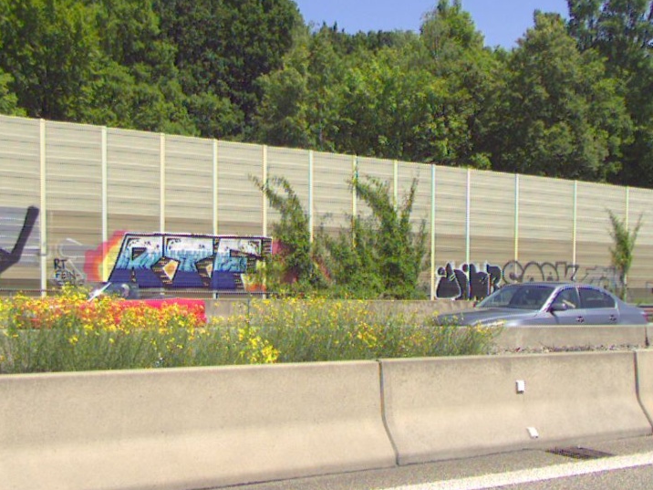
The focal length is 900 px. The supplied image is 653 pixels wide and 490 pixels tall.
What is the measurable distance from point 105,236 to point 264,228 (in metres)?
5.98

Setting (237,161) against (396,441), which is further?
(237,161)

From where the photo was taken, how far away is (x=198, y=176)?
2945 centimetres

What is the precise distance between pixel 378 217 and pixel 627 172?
22.9m

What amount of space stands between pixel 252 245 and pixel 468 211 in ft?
35.1

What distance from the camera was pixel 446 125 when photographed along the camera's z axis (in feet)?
155

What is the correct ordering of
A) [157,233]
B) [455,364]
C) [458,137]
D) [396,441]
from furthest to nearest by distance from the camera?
[458,137]
[157,233]
[455,364]
[396,441]

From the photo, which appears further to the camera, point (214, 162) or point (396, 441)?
point (214, 162)

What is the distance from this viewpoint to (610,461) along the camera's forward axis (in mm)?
7916

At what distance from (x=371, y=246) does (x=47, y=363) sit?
90.4ft

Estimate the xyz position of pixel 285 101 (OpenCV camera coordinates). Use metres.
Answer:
(-2.04, -6.54, 43.15)

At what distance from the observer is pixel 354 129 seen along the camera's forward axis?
167 ft

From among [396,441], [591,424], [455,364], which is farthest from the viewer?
[591,424]

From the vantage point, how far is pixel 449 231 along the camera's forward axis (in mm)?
36850

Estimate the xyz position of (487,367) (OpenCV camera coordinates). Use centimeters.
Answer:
(145, 109, 852)

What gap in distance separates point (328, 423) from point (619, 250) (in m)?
39.7

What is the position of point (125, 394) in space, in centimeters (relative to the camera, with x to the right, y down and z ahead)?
(-141, 101, 615)

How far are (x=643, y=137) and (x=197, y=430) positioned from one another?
47.0 metres

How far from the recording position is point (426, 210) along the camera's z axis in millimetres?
36040

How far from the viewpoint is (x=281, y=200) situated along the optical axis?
103ft

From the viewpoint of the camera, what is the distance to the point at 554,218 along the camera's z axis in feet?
135

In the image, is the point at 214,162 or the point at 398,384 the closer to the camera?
the point at 398,384

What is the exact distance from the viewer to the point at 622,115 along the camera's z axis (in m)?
48.4
